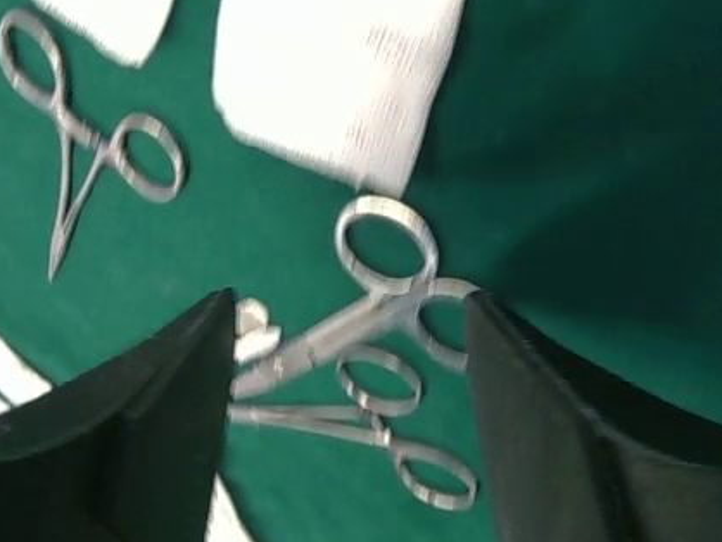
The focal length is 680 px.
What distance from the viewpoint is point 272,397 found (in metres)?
0.239

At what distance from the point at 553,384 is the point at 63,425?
62 mm

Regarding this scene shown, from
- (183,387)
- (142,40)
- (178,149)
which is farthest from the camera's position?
(178,149)

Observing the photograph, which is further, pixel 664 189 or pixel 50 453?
pixel 664 189

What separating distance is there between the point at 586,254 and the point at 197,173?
0.105 meters

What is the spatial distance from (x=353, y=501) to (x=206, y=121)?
0.157 m

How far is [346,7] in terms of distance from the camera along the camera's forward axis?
125 mm

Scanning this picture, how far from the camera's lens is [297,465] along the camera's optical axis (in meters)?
0.262

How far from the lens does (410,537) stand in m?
0.254

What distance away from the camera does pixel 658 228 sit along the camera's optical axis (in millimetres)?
124

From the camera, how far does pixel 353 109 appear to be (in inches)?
5.50

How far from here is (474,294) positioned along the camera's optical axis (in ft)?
0.471

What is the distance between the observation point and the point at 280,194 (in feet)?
0.564

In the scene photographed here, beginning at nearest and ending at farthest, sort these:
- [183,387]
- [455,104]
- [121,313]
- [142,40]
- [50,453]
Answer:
1. [50,453]
2. [183,387]
3. [455,104]
4. [142,40]
5. [121,313]

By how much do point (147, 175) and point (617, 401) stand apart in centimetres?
15.2

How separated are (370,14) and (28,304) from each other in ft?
0.800

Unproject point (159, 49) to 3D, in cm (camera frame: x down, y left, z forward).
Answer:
(-5.4, 4.9, 16.0)

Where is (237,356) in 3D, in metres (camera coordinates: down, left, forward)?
(0.029, 0.042, 0.233)

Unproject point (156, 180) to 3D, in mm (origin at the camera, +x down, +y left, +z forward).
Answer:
(-27, 60, 197)

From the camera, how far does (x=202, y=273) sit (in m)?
0.216

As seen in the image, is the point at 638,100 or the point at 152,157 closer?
the point at 638,100

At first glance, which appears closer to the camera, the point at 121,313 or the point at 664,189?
the point at 664,189

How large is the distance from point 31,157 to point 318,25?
13.9cm
